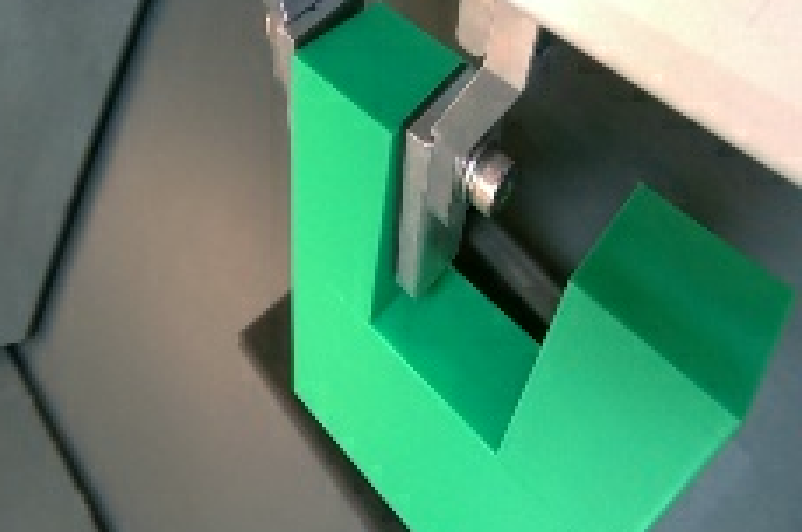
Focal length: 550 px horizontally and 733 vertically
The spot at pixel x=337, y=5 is 87 mm above the table.
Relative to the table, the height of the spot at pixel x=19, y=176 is 27 mm.
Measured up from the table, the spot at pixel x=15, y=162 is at 29 mm.
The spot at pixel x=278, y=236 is 0 mm above the table.
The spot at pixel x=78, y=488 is 0 mm above the table.
